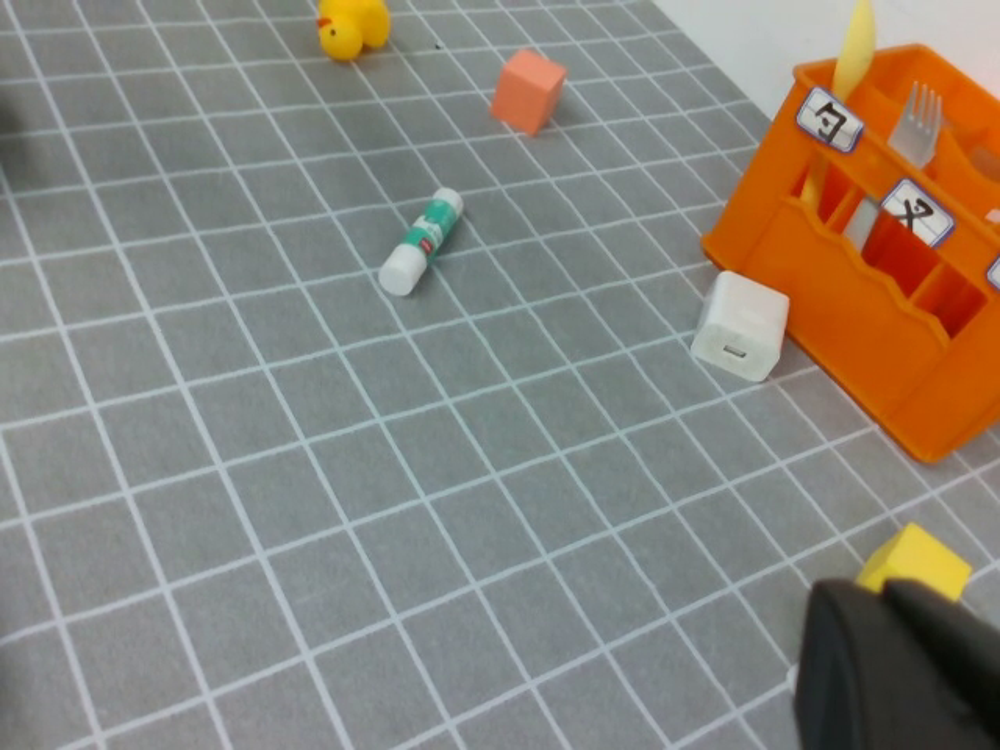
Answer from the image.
[INFO] closer to viewer the yellow block vs the orange cube: the yellow block
[INFO] spatial distance the fork at (x=914, y=133) to the orange cube at (x=528, y=85): 244 mm
[INFO] the fork z-depth: 502 mm
[INFO] true width of the orange cube: 40 mm
